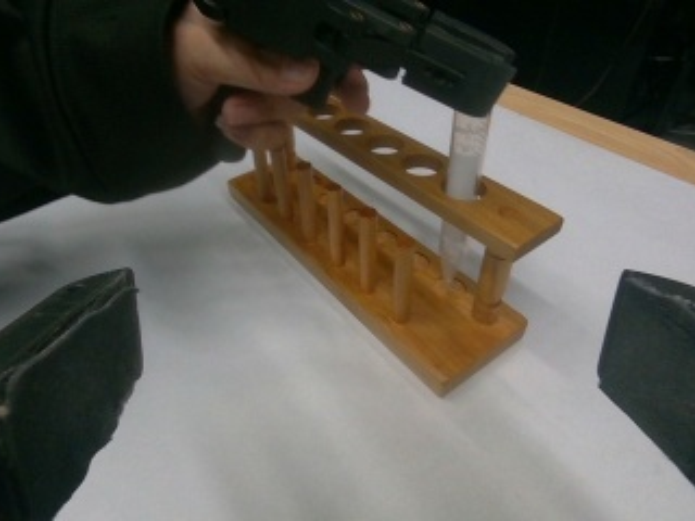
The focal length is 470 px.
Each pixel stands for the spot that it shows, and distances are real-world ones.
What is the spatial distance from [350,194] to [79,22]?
8.16 inches

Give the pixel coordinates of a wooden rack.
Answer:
(405, 231)

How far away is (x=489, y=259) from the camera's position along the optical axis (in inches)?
9.40

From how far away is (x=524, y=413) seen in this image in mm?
243

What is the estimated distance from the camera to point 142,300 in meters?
0.304

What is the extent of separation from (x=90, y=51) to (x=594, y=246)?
0.326 m

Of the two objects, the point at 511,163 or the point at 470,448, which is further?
the point at 511,163

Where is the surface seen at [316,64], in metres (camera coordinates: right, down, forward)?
(-0.013, -0.079, 0.190)

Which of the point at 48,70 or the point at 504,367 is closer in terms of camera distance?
the point at 48,70

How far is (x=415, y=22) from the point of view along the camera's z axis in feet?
0.666

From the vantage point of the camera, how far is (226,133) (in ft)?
0.781

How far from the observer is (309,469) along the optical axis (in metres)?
0.221

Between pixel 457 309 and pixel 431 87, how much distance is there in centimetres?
13.0

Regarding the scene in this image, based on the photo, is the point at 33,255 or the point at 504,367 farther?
the point at 33,255

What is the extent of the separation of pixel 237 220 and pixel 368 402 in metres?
0.188

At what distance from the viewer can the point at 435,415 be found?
24.2cm

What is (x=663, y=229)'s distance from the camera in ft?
1.150

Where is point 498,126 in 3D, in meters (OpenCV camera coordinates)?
(0.148, -0.132, 0.473)
